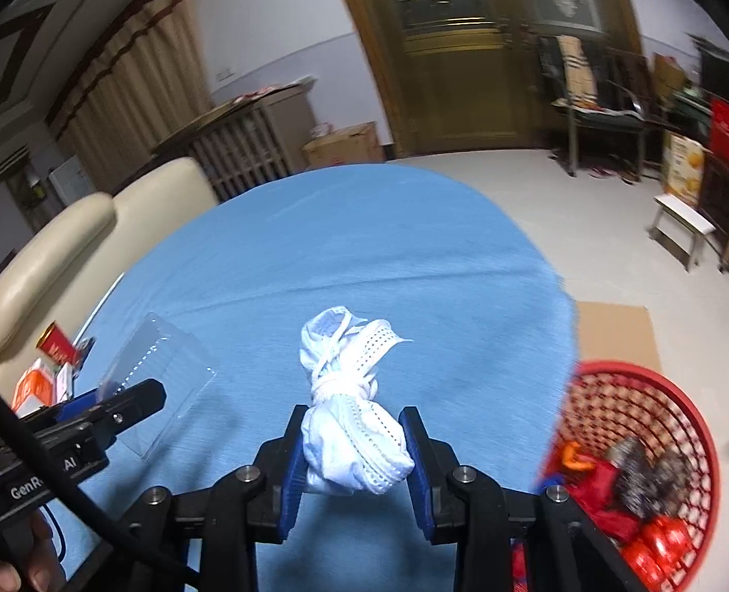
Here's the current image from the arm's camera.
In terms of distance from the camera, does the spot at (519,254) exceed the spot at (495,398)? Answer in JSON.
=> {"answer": true}
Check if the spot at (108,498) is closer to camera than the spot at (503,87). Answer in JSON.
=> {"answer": true}
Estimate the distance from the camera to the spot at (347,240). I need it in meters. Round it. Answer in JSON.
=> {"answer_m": 0.37}
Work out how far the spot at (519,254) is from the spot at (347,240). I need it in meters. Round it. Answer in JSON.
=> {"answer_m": 0.19}
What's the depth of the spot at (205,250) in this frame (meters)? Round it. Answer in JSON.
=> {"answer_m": 0.50}
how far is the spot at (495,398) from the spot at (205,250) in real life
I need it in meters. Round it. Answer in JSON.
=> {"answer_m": 0.50}
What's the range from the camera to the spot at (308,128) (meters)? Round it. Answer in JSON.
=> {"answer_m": 2.17}
